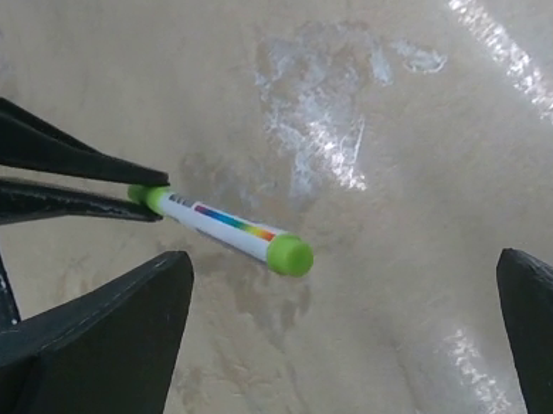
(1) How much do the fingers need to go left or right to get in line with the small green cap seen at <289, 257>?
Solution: Left 0.012 m.
